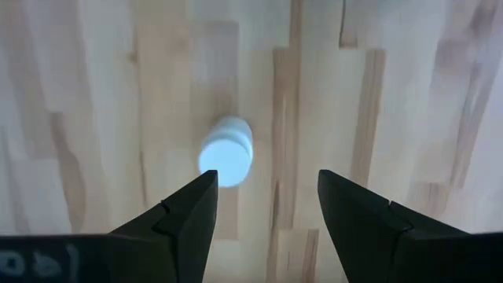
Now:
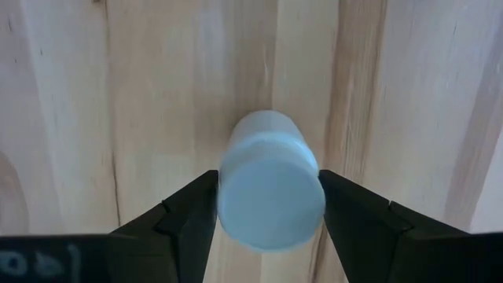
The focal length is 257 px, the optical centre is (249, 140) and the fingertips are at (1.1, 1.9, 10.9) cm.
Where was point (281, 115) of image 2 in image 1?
[241, 121]
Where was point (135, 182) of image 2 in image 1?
[154, 168]
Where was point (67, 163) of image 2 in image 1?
[112, 156]
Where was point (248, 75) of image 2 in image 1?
[222, 97]
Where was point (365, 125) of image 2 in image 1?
[295, 128]
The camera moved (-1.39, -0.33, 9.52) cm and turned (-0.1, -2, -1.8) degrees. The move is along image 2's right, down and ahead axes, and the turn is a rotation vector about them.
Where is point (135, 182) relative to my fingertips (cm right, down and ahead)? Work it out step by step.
Same point in image 1: (154, 168)
Lens distortion: small
Corrected for the turn = (154, 168) rotated by (0.1, 2, 1.8) degrees = (163, 164)
Disparity in x = 163 − 135 = 28 px
Pixels from centre = 163 − 249 = -86 px
Depth = (focal length × move right − pixels from centre × move ahead) ÷ disparity = (257 × (-1.39) − (-86) × 9.52) ÷ 28 = (-357.23 − (-818.72)) ÷ 28 = 461.49 ÷ 28 = 16.5 cm
Right of the camera = (x − centre x) × depth ÷ focal length = (135 − 249) × 16.5 ÷ 257 = -7.3 cm
Down from the camera = (y − centre y) × depth ÷ focal length = (182 − 140) × 16.5 ÷ 257 = 2.7 cm
Offset = (right, down, depth) − fingertips = (-7.3, 2.7, 16.5) − (1.1, 1.9, 10.9) = (-8.4, 0.8, 5.6) cm
Would the fingertips close on that exact spot? no
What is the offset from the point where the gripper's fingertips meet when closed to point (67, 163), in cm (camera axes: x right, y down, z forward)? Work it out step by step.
Same point in image 1: (112, 156)
Lens distortion: small
Corrected for the turn = (112, 156) rotated by (0.1, 2, 1.8) degrees = (123, 151)
Disparity in x = 123 − 67 = 56 px
Pixels from centre = 123 − 249 = -126 px
Depth = (focal length × move right − pixels from centre × move ahead) ÷ disparity = (257 × (-1.39) − (-126) × 9.52) ÷ 56 = (-357.23 − (-1199.52)) ÷ 56 = 842.29 ÷ 56 = 15.0 cm
Right of the camera ≈ -10.8 cm
Down from the camera ≈ 1.3 cm
Offset = (right, down, depth) − fingertips = (-10.8, 1.3, 15.0) − (1.1, 1.9, 10.9) = (-11.9, -0.6, 4.1) cm
Would the fingertips close on that exact spot? no
